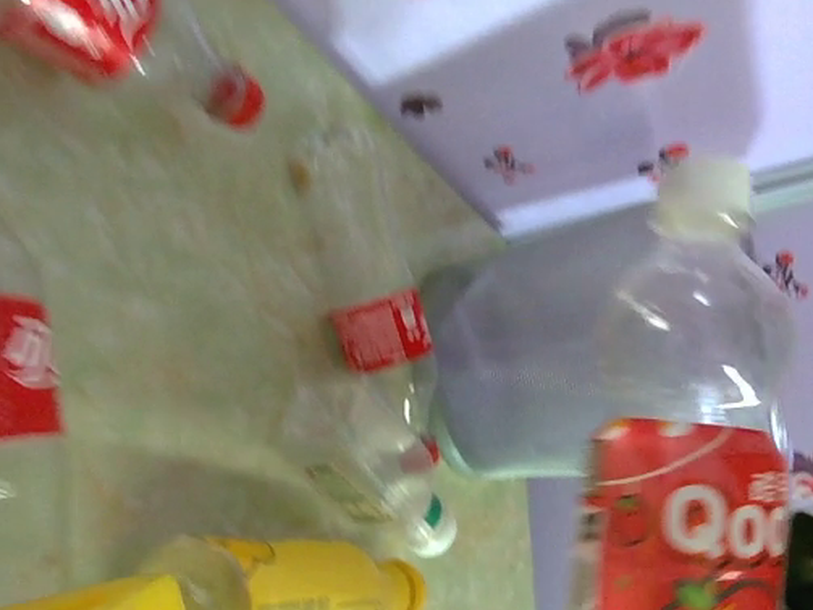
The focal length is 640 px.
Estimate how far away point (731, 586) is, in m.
0.169
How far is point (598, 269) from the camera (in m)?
0.537
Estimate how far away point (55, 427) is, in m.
0.214
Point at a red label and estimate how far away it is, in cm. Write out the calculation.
Location: (15, 377)
Endpoints: (17, 298), (17, 436)
Span in pixels = 436 - 298 = 138 px
Actual span: about 4.4 cm
Distance from the camera = focal length * actual span / span in pixels = 640 * 4.4 / 138 = 20.4 cm
